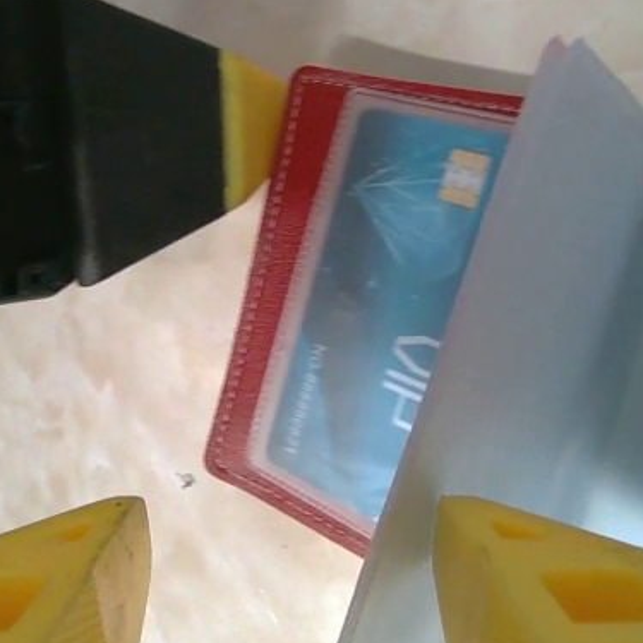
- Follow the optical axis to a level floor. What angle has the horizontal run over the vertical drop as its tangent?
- 34 deg
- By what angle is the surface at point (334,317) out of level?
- 4 deg
